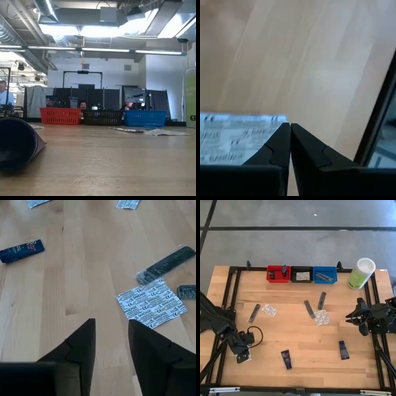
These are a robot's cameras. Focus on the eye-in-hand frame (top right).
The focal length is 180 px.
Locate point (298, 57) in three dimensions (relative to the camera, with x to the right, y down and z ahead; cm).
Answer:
(0.0, -3.6, 15.9)

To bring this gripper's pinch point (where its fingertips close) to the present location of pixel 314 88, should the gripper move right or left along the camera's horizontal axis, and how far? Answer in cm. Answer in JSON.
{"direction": "right", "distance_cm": 2.1}

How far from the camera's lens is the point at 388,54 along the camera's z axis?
23.9cm

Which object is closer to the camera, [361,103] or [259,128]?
[259,128]

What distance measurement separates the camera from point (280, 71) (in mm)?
151

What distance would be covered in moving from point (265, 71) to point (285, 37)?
34 millimetres

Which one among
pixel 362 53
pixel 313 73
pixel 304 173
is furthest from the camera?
pixel 362 53

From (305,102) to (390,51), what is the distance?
14.3 centimetres

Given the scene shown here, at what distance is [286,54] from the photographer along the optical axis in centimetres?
15.1

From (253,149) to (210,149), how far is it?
0.117 feet

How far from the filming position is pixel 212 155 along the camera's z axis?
4.99 inches

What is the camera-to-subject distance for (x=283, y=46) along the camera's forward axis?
14.8 cm

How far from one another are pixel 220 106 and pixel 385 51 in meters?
0.207

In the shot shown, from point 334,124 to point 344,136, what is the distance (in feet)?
0.084

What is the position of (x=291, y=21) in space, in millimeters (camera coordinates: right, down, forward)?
(-6, -64, 148)

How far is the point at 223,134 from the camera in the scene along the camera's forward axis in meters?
0.129

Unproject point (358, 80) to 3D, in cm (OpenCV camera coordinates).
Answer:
(6.7, -2.0, 21.3)

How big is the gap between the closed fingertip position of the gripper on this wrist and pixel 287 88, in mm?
56

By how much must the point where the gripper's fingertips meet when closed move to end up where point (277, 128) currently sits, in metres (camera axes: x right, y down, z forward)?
(-0.013, 0.007, 0.048)

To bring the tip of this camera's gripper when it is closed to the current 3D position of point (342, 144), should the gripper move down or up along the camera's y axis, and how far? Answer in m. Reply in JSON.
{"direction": "down", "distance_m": 0.036}

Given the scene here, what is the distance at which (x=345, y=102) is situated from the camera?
0.206 metres

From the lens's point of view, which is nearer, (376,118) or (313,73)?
(313,73)

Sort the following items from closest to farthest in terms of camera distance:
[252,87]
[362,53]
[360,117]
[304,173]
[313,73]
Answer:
[304,173] → [252,87] → [313,73] → [362,53] → [360,117]

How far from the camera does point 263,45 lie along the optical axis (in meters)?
0.138

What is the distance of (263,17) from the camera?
13.4 centimetres

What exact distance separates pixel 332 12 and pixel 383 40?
0.089 metres

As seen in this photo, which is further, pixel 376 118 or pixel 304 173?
pixel 376 118
